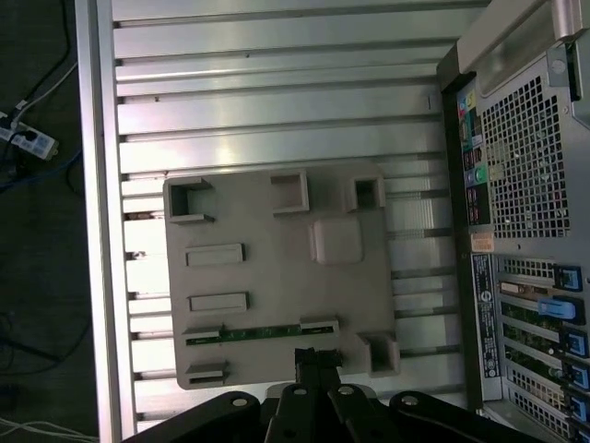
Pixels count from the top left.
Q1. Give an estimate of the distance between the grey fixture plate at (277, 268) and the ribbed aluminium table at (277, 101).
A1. 167 mm.

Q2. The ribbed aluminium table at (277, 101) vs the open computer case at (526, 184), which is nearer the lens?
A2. The open computer case.

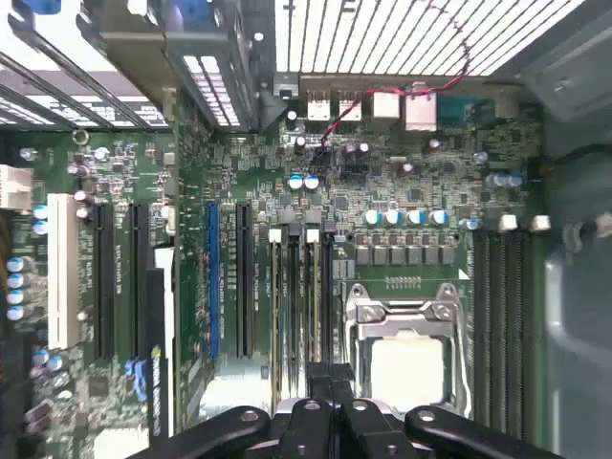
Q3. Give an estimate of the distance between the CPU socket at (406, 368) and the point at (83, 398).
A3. 180 mm.

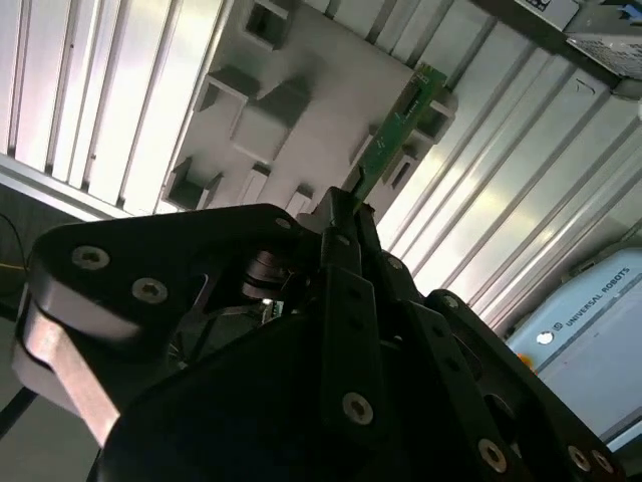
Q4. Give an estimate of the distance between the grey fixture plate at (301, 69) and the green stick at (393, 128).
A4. 206 mm.

